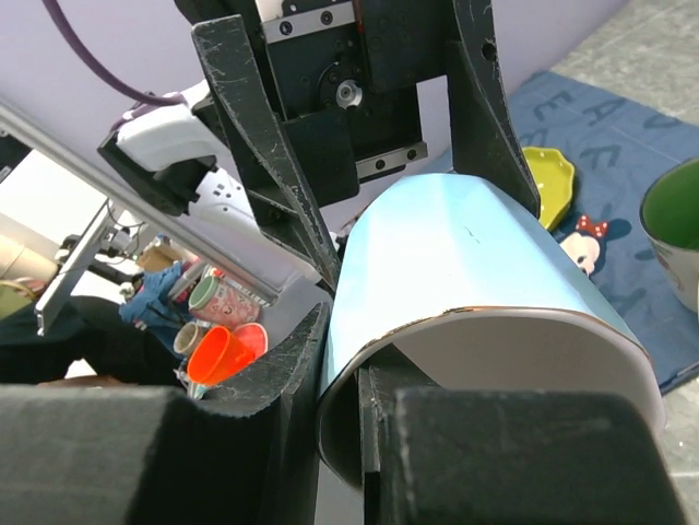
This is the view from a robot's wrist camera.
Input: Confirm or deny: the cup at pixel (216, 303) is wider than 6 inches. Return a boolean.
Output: false
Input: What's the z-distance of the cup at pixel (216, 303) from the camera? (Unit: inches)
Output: 35
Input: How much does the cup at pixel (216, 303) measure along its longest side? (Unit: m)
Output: 0.13
